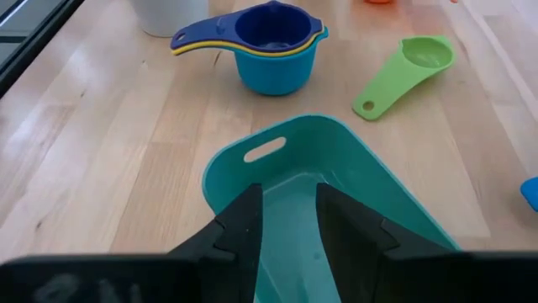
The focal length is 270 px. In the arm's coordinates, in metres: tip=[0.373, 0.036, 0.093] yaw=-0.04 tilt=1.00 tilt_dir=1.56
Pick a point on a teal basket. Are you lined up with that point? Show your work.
Teal basket: pixel (324, 155)
Going straight down, the gripper lands at: (291, 262)
Error right in the picture ≈ 0.028 m
Error up in the picture ≈ 0.072 m
Picture right, in the arm's axes = (cos(yaw), sin(yaw)) = (cos(-0.04), sin(-0.04)) = (0.999, -0.040)
Picture up, in the arm's axes = (-sin(yaw), cos(yaw)) = (0.040, 0.999)
Move = error right · picture right + error up · picture up = 0.028 · (0.999, -0.040) + 0.072 · (0.040, 0.999) = (0.031, 0.071) m
Target = tip + move = (0.373, 0.036) + (0.031, 0.071) = (0.404, 0.107) m
Distance to move = √(0.031² + 0.071²) = 0.077 m
Lined up (within 0.02 m)? 0.077 ≥ 0.02, so no
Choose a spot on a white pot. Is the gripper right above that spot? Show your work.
White pot: pixel (165, 15)
Going straight down, the gripper lands at: (291, 262)
Error right in the picture ≈ -0.139 m
Error up in the picture ≈ 0.275 m
Picture right, in the arm's axes = (cos(yaw), sin(yaw)) = (cos(-0.04), sin(-0.04)) = (0.999, -0.040)
Picture up, in the arm's axes = (-sin(yaw), cos(yaw)) = (0.040, 0.999)
Move = error right · picture right + error up · picture up = -0.139 · (0.999, -0.040) + 0.275 · (0.040, 0.999) = (-0.128, 0.280) m
Target = tip + move = (0.373, 0.036) + (-0.128, 0.280) = (0.245, 0.316) m
Distance to move = √((-0.128)² + 0.280²) = 0.308 m
Lined up (within 0.02 m)? 0.308 ≥ 0.02, so no
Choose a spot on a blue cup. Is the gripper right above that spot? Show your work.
Blue cup: pixel (273, 76)
Going straight down, the gripper lands at: (291, 262)
Error right in the picture ≈ -0.010 m
Error up in the picture ≈ 0.153 m
Picture right, in the arm's axes = (cos(yaw), sin(yaw)) = (cos(-0.04), sin(-0.04)) = (0.999, -0.040)
Picture up, in the arm's axes = (-sin(yaw), cos(yaw)) = (0.040, 0.999)
Move = error right · picture right + error up · picture up = -0.010 · (0.999, -0.040) + 0.153 · (0.040, 0.999) = (-0.004, 0.153) m
Target = tip + move = (0.373, 0.036) + (-0.004, 0.153) = (0.369, 0.189) m
Distance to move = √((-0.004)² + 0.153²) = 0.153 m
Lined up (within 0.02 m)? 0.153 ≥ 0.02, so no
